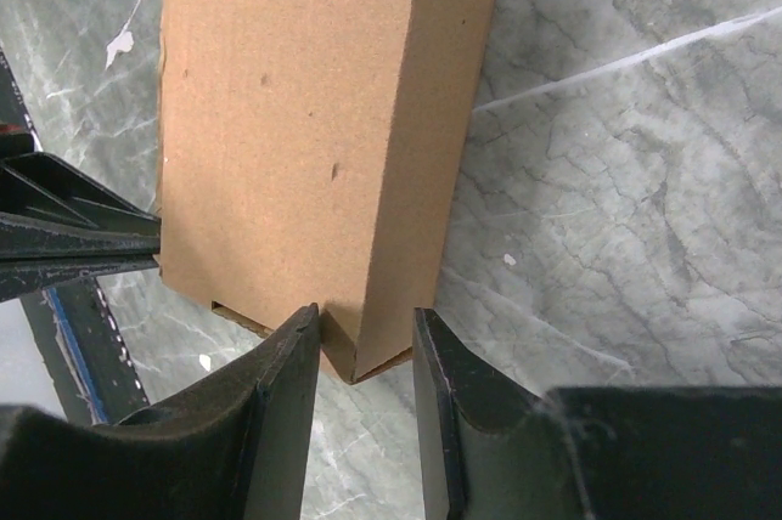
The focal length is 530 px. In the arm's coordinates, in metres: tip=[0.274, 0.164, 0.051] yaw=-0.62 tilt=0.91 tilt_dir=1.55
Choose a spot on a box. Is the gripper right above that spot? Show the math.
Box: at (320, 56)
Where the gripper would land: (368, 319)
Offset right in the image ≈ -0.008 m
Offset up in the image ≈ 0.071 m
Image right, in the arm's axes = (cos(yaw), sin(yaw)) = (cos(-0.62), sin(-0.62)) = (0.814, -0.581)
Image up, in the arm's axes = (-sin(yaw), cos(yaw)) = (0.581, 0.814)
Move = offset right · image right + offset up · image up = -0.008 · (0.814, -0.581) + 0.071 · (0.581, 0.814) = (0.035, 0.062) m
Target = tip + move = (0.274, 0.164) + (0.035, 0.062) = (0.309, 0.226) m
Distance to move = √(0.035² + 0.062²) = 0.071 m
Lined up (within 0.02 m)? 0.071 ≥ 0.02, so no
